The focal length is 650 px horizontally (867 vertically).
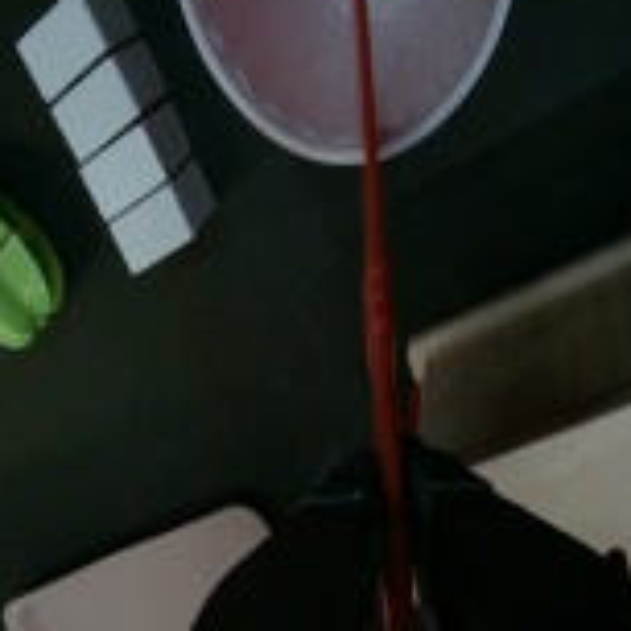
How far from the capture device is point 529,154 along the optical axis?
0.990 ft

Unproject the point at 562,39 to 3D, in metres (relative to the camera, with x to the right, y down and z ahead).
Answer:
(0.108, -0.090, 0.284)

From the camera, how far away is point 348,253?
334mm

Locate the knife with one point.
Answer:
[377, 327]

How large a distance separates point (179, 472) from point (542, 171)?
0.245 metres

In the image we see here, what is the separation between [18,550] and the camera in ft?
1.464

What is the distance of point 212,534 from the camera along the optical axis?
1.323ft

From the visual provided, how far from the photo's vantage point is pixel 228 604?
0.083 m

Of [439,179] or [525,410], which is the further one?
[439,179]

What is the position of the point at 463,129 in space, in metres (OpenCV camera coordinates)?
(0.069, -0.064, 0.305)

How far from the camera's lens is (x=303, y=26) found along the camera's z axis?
0.831ft

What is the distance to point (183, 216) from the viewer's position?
0.304 metres

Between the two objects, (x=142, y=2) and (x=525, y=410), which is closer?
(x=525, y=410)

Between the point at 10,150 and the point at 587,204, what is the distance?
11.42 inches

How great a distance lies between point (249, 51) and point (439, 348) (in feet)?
0.531

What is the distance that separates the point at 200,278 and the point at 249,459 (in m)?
0.088

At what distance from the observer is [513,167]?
0.305 metres

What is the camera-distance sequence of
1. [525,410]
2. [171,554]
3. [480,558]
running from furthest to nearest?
[171,554], [525,410], [480,558]
